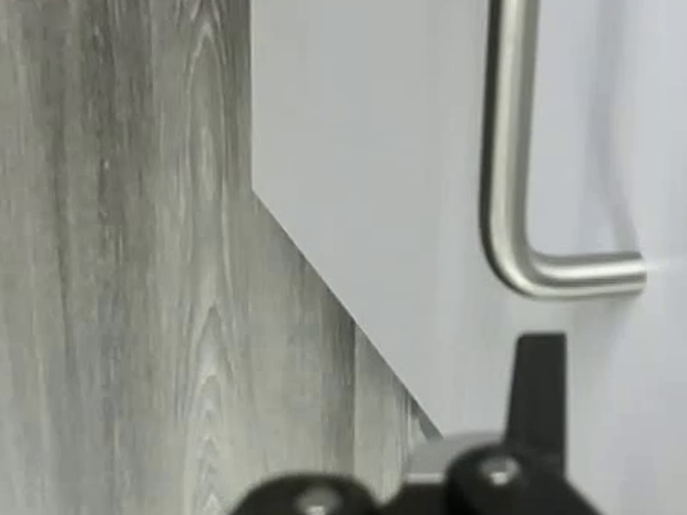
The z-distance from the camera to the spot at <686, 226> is 19.1 cm.
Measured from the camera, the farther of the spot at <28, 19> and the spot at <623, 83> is the spot at <28, 19>.
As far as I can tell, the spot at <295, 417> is 96.7 cm from the camera.
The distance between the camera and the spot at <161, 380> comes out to 92.3 cm.
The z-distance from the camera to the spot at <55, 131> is 84.8 cm.
